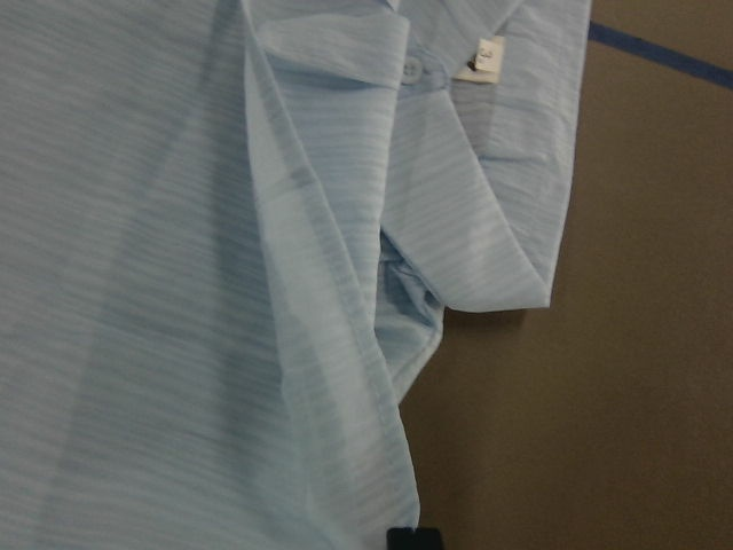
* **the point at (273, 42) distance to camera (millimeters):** 217
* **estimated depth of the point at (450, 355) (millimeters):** 217
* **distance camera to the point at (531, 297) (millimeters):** 217
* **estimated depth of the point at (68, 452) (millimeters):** 186
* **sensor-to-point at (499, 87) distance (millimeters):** 241
